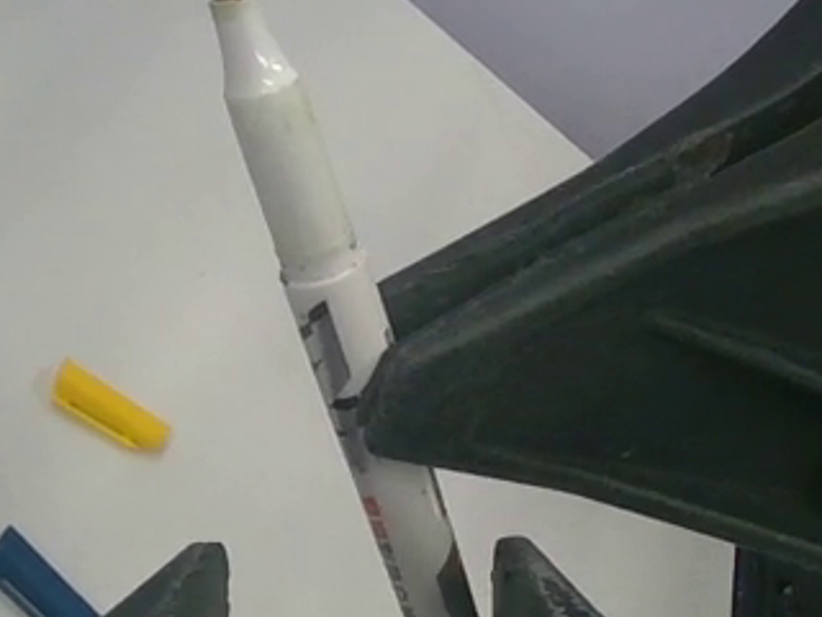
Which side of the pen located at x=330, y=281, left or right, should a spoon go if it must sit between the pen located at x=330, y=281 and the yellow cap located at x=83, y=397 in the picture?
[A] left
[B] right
A

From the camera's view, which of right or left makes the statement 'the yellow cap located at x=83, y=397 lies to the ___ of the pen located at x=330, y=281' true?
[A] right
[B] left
B

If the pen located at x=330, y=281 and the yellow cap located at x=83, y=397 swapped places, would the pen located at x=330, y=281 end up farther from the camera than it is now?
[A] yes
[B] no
A

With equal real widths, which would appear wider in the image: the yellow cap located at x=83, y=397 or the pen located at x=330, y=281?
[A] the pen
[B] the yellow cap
A

